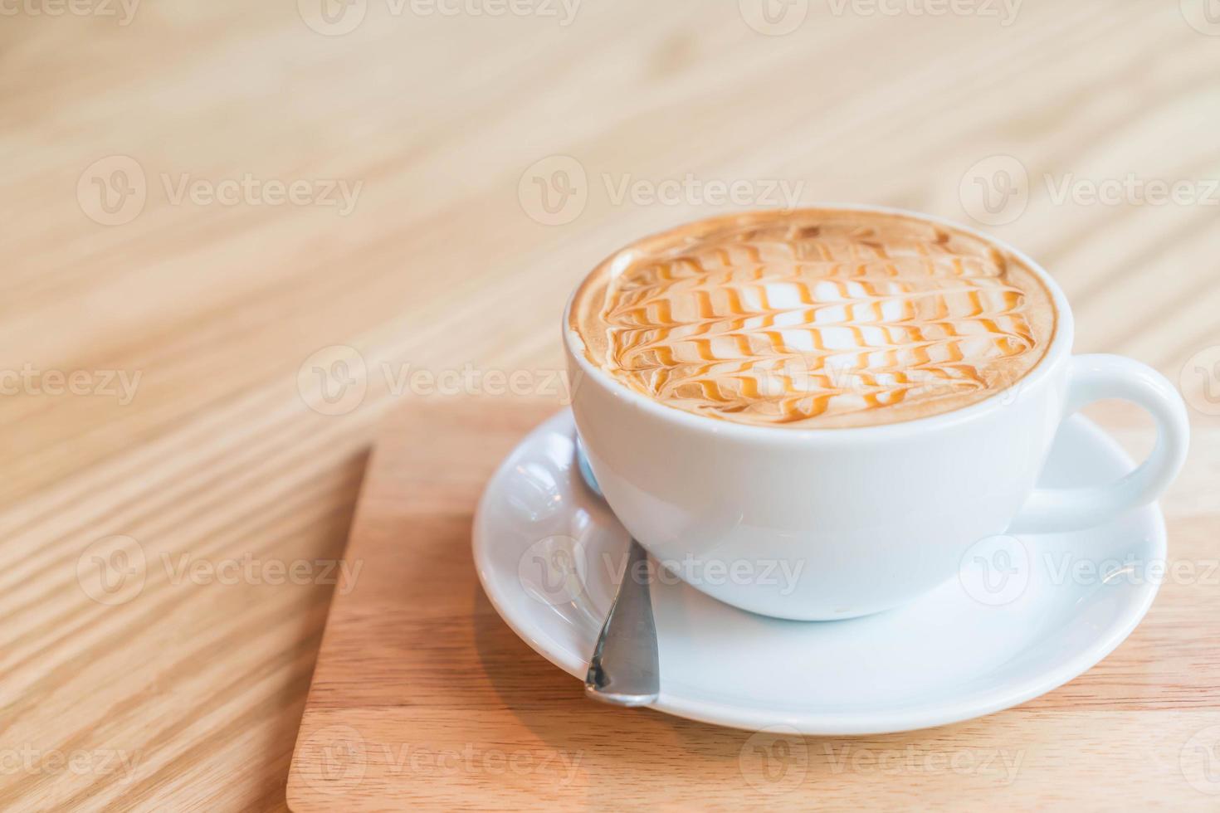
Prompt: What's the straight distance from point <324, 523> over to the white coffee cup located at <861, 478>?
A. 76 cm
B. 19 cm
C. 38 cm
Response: B. 19 cm

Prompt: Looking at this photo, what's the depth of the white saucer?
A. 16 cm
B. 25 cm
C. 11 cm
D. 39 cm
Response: D. 39 cm

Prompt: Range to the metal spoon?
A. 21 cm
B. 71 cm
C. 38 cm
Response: C. 38 cm

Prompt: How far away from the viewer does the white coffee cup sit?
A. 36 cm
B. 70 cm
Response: A. 36 cm

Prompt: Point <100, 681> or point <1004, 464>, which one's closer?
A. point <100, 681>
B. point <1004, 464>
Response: B. point <1004, 464>

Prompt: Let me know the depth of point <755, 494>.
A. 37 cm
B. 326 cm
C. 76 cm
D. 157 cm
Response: A. 37 cm

